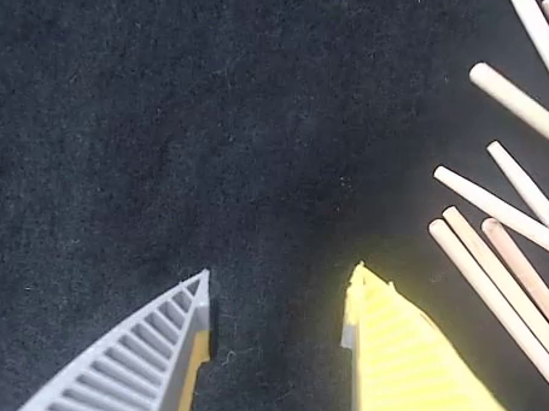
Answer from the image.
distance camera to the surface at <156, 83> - 17.0 cm.
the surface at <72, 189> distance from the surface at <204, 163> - 4.2 cm.
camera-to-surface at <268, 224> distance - 17.5 cm.
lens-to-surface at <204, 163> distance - 17.3 cm.
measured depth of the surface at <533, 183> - 17.5 cm.
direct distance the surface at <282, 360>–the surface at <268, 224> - 4.5 cm.
